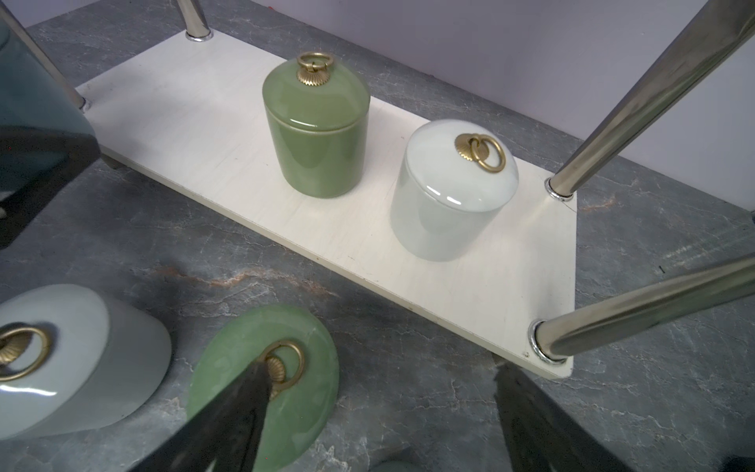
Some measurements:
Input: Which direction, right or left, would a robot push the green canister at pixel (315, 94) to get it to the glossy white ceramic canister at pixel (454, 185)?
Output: right
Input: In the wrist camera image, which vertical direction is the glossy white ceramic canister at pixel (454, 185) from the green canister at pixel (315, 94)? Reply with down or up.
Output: down
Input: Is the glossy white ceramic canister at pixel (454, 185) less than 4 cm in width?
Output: no
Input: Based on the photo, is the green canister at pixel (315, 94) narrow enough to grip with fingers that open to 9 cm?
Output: yes
